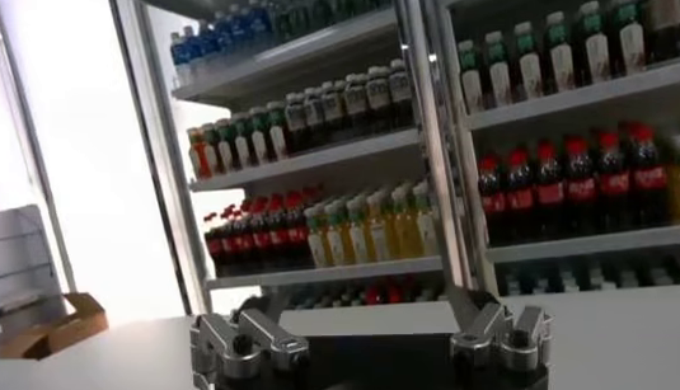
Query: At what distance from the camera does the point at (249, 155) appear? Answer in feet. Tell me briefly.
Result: It's 4.7 feet away.
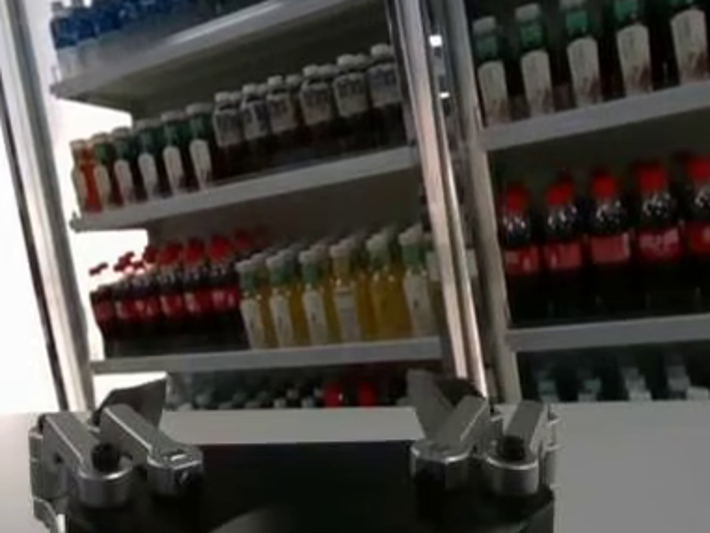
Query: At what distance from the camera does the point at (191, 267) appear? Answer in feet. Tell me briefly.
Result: It's 4.5 feet away.
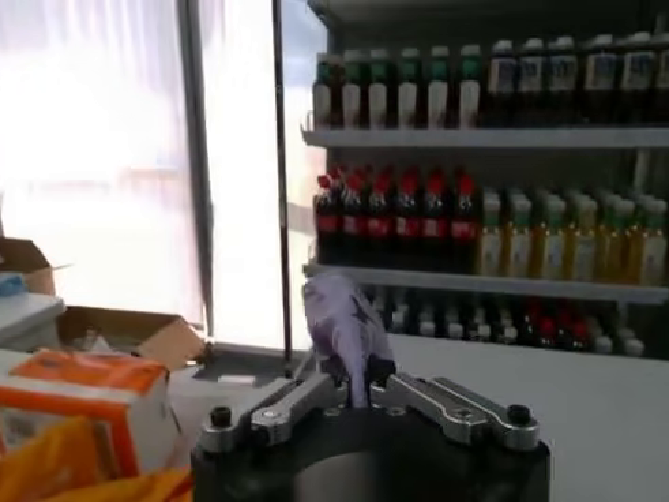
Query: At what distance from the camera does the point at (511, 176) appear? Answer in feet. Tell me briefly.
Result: It's 4.5 feet away.
